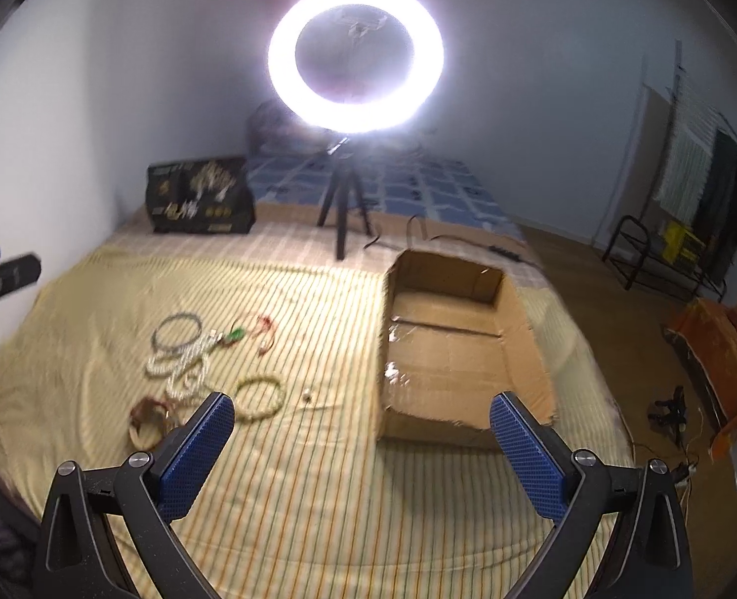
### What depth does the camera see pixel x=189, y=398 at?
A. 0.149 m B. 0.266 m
B

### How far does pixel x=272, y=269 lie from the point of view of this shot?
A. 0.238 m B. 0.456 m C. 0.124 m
B

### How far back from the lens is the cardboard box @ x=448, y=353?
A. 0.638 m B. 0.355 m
B

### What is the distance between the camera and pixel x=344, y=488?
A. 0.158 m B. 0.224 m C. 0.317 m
B

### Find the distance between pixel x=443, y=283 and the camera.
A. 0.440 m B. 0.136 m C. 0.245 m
A

